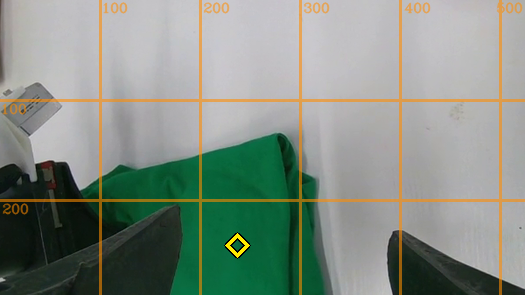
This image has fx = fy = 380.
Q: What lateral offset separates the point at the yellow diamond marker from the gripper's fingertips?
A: 4 centimetres left
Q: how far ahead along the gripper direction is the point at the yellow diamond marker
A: approximately 8 centimetres
